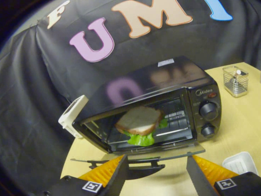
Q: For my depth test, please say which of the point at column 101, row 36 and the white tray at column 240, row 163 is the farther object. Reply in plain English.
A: The point at column 101, row 36 is further.
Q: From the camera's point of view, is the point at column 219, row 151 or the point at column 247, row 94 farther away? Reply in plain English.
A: The point at column 247, row 94 is further.
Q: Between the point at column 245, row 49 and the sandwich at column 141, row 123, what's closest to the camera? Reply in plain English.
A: The sandwich at column 141, row 123 is closer.
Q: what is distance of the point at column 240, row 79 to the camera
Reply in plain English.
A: 10.8 in, roughly.
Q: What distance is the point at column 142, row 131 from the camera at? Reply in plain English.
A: It's 9.7 in away.
